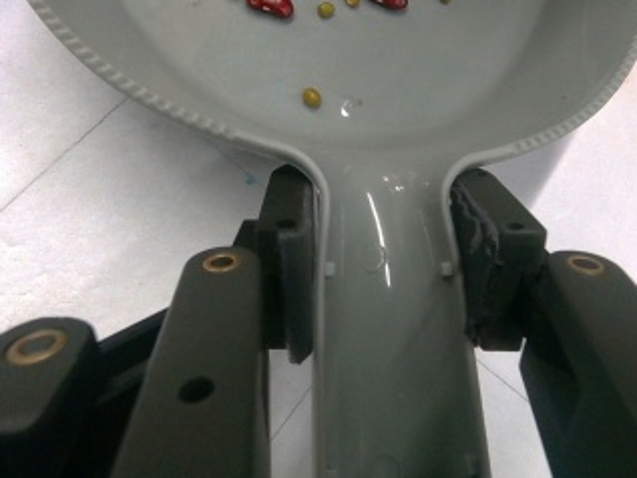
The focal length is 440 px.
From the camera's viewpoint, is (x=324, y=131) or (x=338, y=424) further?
(x=324, y=131)

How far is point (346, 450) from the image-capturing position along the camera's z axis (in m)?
0.077

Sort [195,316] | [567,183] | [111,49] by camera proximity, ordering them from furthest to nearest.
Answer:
[567,183] → [111,49] → [195,316]

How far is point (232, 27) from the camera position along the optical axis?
0.409ft

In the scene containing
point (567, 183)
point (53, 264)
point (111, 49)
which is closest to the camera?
point (111, 49)

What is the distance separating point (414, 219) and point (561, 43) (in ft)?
0.255

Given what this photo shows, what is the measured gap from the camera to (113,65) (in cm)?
9.1

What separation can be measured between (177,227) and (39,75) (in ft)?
0.192

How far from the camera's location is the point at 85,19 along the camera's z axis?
100mm

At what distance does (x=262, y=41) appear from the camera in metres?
0.125

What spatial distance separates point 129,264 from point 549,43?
13.5 centimetres

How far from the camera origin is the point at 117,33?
0.107 meters

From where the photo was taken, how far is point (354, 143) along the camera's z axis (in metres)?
0.118

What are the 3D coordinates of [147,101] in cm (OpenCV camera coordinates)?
(-3.4, -2.7, 8.9)

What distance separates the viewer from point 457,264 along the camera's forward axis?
0.282ft

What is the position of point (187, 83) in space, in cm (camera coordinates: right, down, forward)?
(-3.3, -4.0, 11.4)

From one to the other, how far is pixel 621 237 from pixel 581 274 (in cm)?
8.9

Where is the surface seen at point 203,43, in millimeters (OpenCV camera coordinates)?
(-31, -53, 121)

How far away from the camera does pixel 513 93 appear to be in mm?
118

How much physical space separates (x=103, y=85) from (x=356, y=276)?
0.315 feet

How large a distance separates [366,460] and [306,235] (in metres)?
0.041

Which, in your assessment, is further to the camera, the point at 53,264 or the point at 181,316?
the point at 53,264
